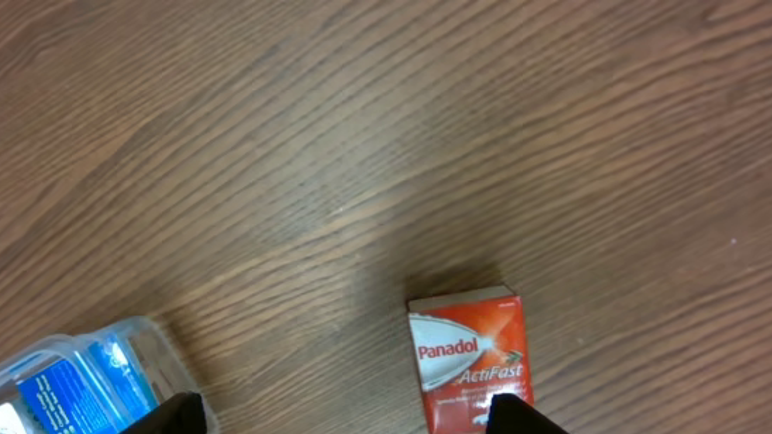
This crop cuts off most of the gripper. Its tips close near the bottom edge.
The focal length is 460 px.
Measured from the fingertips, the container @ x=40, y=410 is 31.1 cm away.
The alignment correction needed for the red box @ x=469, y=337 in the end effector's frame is 8.2 cm to the right and 9.8 cm down.
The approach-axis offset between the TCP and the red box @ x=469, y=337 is 16.9 cm.
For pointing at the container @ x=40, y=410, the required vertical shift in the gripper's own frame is down.
